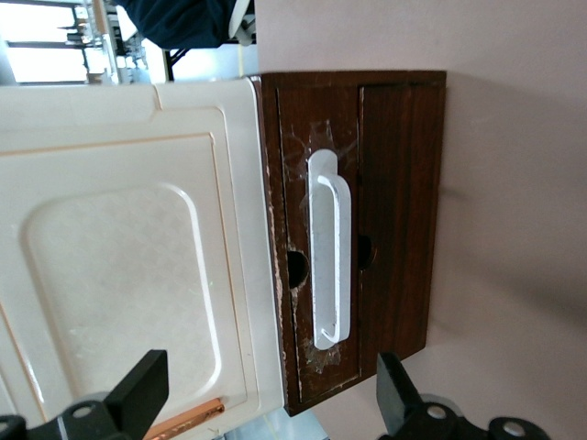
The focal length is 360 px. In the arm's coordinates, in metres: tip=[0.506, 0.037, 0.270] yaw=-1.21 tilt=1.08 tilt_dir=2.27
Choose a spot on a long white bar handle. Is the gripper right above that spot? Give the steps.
Long white bar handle: pixel (328, 192)
Where the gripper would land: (578, 212)
Offset right in the image ≈ -0.136 m
Offset up in the image ≈ 0.002 m
Image right, in the arm's axes = (cos(yaw), sin(yaw)) = (cos(-1.21), sin(-1.21)) = (0.353, -0.936)
Image up, in the arm's axes = (-sin(yaw), cos(yaw)) = (0.936, 0.353)
Move = offset right × image right + offset up × image up = -0.136 × (0.353, -0.936) + 0.002 × (0.936, 0.353) = (-0.046, 0.128) m
Goal = tip + move = (0.506, 0.037) + (-0.046, 0.128) = (0.460, 0.165) m
Length of the move = √((-0.046)² + 0.128²) = 0.136 m
Lined up (within 0.02 m)? 0.136 ≥ 0.02, so no
